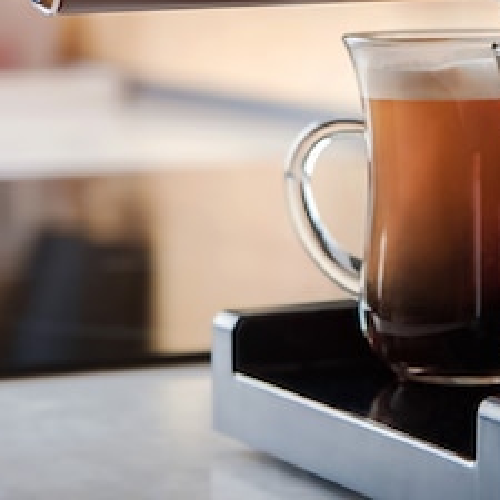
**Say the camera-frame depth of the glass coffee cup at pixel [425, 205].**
37.3 inches

